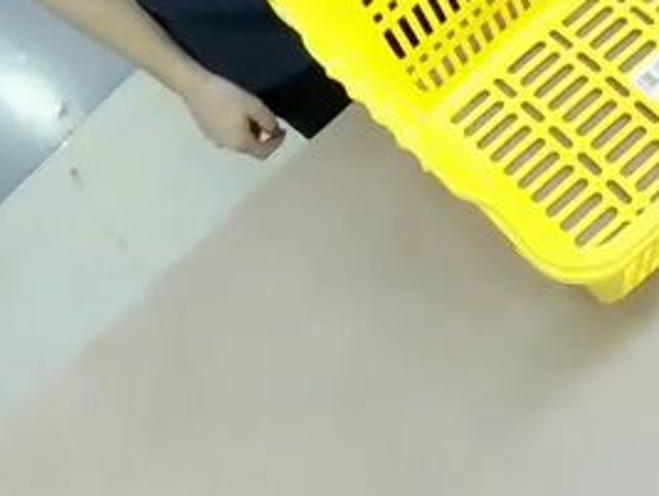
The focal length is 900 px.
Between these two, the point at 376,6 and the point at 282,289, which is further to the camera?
the point at 282,289

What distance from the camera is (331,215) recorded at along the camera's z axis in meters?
0.63

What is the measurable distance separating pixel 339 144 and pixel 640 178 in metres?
0.21

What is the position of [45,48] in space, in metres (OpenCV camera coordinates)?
(-0.688, -0.507, 2.101)

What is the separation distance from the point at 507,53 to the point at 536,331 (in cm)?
20.0

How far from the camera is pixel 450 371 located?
559mm

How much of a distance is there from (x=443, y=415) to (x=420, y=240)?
11.9 centimetres

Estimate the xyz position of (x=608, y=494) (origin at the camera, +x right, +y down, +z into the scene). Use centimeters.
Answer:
(16.7, 14.2, 50.0)

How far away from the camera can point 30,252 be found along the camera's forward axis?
74.65 inches

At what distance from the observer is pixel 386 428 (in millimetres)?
561

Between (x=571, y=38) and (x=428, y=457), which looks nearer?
(x=428, y=457)

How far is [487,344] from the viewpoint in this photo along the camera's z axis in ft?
1.83

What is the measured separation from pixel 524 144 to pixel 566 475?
21.8 cm

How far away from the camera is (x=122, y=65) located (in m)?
1.99

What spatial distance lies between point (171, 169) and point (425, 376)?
134.4 centimetres

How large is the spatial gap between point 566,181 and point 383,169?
12.9 centimetres

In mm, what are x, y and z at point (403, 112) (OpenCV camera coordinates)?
(34, -63, 412)

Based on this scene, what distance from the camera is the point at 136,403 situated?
2.077 feet

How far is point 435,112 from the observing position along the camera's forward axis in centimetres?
61.5

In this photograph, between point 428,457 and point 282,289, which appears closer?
point 428,457

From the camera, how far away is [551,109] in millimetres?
588
